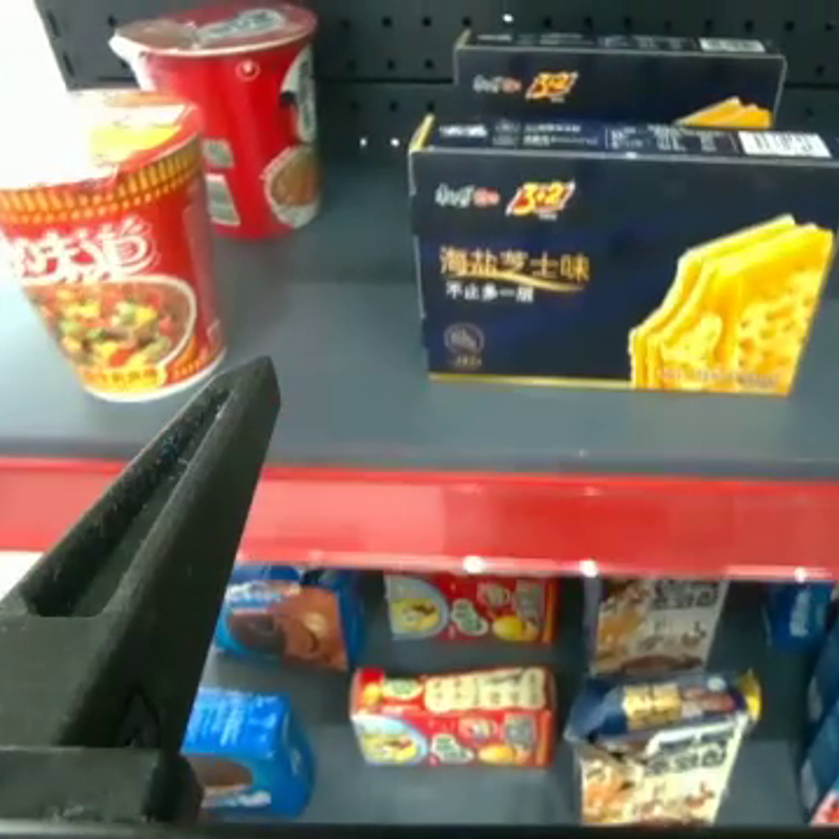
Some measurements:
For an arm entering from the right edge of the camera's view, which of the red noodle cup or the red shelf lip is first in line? the red shelf lip
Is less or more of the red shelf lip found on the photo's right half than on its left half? more
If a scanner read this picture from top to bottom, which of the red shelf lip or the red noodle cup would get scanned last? the red shelf lip
